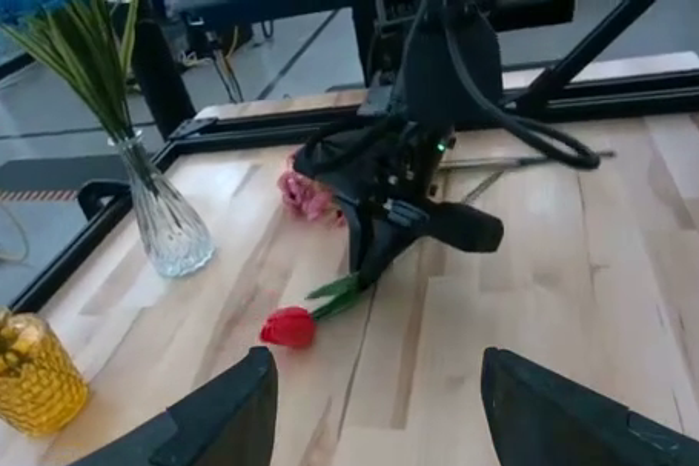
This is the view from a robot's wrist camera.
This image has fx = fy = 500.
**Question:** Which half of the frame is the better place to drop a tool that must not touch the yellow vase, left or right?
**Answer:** right

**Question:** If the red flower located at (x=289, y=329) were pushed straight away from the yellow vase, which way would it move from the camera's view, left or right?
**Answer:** right

